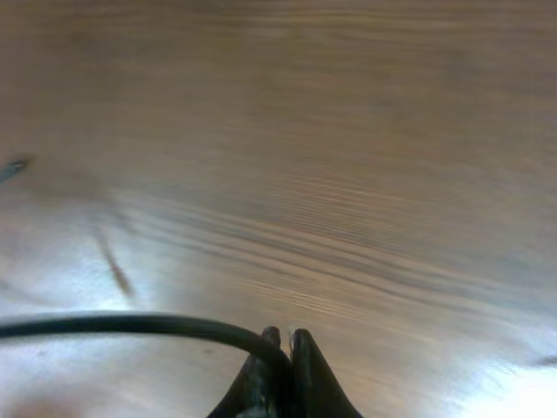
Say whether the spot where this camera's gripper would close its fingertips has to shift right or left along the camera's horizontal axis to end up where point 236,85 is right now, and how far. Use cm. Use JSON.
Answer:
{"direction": "left", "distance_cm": 3.4}

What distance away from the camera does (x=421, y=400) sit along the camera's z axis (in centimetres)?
27.2

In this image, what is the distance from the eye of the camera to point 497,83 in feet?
0.73

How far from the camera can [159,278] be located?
0.34 metres

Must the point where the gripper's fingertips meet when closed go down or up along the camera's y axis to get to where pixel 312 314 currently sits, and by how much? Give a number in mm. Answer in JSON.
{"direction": "down", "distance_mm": 47}

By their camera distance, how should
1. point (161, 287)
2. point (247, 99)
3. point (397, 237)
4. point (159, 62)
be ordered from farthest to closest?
1. point (161, 287)
2. point (159, 62)
3. point (247, 99)
4. point (397, 237)

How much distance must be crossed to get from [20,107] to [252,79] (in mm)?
242

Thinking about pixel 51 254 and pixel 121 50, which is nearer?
pixel 121 50

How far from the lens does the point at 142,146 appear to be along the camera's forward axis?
1.053 ft

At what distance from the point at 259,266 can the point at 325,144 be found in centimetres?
10.9

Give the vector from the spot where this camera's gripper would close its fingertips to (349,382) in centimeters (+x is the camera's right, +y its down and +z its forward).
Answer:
(5.3, 10.0, 19.5)

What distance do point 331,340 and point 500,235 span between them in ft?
0.47

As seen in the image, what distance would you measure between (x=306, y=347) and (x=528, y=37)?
233mm

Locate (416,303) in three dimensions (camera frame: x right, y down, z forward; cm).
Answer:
(9.7, 6.7, 26.1)

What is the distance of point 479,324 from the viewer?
24.9 centimetres

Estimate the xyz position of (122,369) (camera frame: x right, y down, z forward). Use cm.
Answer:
(-15.3, 15.8, 37.4)

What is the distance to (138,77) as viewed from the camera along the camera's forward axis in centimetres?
31.1

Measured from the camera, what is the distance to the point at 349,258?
273mm

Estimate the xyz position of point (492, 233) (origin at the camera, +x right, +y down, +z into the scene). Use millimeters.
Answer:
(138, 16, 237)

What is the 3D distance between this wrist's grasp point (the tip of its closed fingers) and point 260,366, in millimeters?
25

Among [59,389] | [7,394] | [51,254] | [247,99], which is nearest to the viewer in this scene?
[247,99]

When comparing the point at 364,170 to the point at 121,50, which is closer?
the point at 364,170

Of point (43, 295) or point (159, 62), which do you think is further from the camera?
point (43, 295)

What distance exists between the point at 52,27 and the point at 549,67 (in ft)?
1.26

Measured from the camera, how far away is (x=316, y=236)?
0.916ft

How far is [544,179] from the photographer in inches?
8.71

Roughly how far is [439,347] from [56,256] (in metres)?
0.36
